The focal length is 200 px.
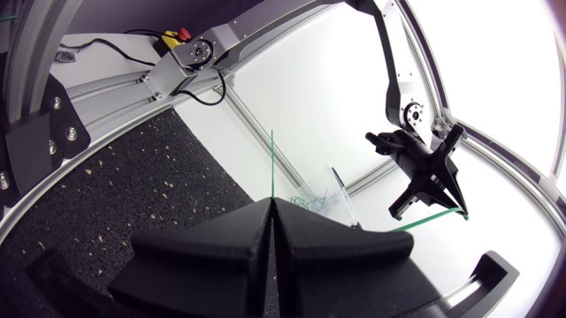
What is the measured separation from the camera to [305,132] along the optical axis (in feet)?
2.561

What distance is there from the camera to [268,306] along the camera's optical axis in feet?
0.819

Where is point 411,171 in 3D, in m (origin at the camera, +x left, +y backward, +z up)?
(-0.200, -0.244, -0.033)

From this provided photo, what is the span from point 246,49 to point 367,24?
46.8cm

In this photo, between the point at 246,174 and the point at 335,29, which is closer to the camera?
the point at 246,174

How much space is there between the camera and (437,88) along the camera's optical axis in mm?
642

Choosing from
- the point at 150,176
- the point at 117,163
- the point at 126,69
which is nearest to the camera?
the point at 117,163

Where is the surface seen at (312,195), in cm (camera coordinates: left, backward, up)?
(-11.6, -60.0, -14.4)

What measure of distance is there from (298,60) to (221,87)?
0.288 m

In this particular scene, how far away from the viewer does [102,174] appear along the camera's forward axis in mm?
155

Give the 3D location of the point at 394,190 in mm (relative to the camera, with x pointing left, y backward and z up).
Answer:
(-509, -732, -176)

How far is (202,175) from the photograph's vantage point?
0.324 metres

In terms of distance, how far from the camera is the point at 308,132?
78.1 cm

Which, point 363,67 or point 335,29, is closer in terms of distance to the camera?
point 335,29

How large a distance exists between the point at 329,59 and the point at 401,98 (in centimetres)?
46.2

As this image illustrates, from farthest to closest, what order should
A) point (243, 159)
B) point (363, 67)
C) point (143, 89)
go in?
point (363, 67) > point (243, 159) > point (143, 89)

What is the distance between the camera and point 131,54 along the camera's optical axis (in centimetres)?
30.9

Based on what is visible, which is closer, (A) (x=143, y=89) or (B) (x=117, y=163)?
(B) (x=117, y=163)

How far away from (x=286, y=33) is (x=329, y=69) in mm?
203

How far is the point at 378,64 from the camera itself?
0.662m

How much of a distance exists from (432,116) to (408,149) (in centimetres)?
73.9

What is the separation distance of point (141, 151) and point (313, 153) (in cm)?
68.1

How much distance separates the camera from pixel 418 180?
0.726 ft
